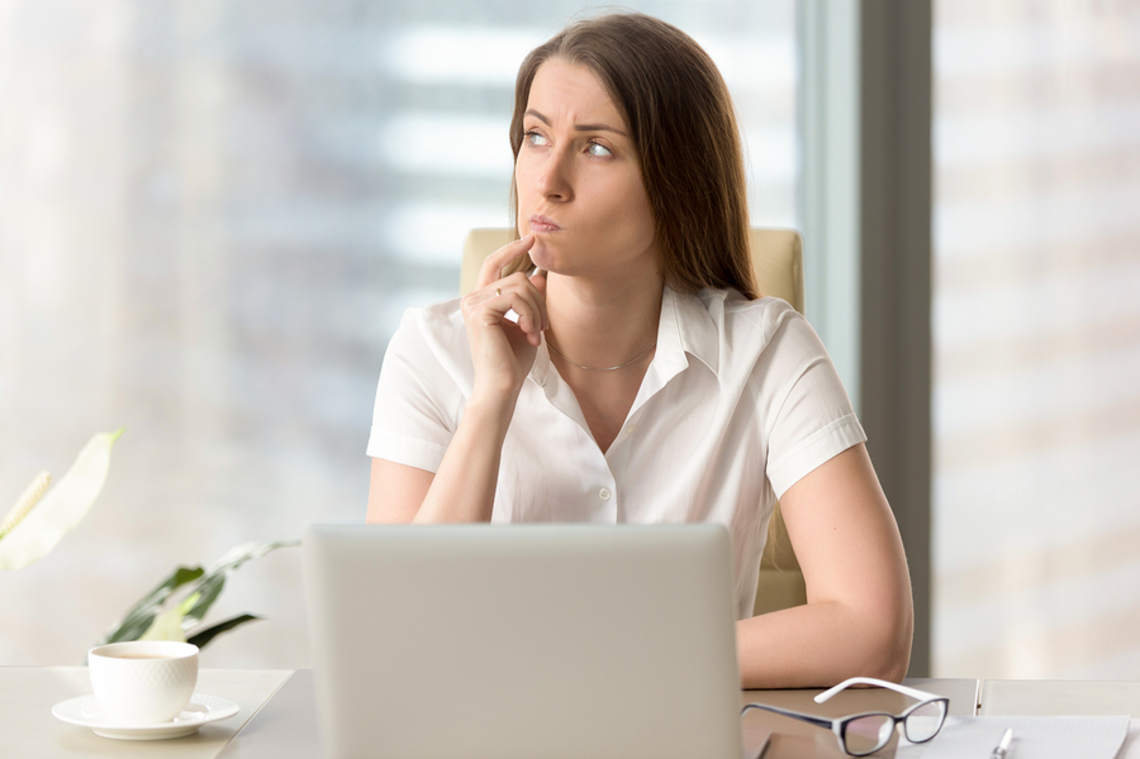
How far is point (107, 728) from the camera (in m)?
3.382
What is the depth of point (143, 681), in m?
3.366
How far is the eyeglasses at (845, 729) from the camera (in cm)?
335.8
